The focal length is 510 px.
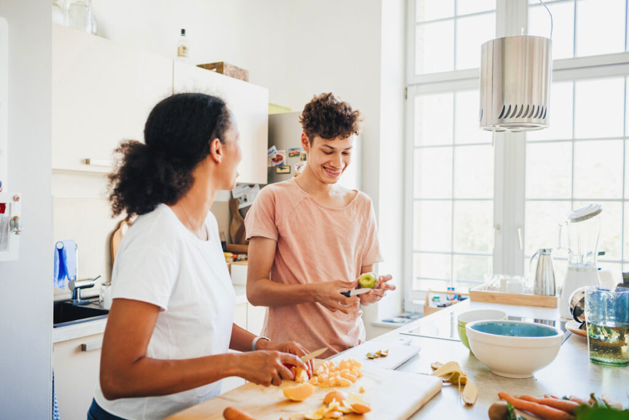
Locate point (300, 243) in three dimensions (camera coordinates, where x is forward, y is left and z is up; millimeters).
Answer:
(1602, 44, -106)

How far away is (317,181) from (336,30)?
2.37 m

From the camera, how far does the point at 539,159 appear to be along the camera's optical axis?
11.2ft

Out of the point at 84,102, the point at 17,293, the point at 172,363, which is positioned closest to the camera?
the point at 172,363

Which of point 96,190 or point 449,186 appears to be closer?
point 96,190

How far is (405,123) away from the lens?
3871 millimetres

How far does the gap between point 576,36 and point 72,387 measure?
11.4 feet

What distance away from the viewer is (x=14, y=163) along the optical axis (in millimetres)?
1581

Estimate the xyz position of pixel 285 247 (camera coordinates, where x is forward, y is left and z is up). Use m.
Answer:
(1.61, 0.09, -0.12)

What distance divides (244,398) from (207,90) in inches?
28.1

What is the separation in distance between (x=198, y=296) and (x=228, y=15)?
2908mm

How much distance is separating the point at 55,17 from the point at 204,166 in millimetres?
1718

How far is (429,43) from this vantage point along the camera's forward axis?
381cm

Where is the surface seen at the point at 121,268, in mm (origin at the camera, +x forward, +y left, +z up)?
(931, 354, -107)

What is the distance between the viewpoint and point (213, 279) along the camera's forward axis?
1083 mm

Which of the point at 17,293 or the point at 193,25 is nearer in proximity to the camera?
the point at 17,293

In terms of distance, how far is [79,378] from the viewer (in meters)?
2.05

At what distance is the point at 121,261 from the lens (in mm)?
945

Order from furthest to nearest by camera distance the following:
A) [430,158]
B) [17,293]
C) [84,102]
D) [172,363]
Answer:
[430,158] > [84,102] > [17,293] > [172,363]

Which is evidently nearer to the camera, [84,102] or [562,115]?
[84,102]

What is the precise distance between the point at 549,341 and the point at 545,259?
122 cm

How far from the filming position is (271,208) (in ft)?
5.24

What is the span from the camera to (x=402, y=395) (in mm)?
1056
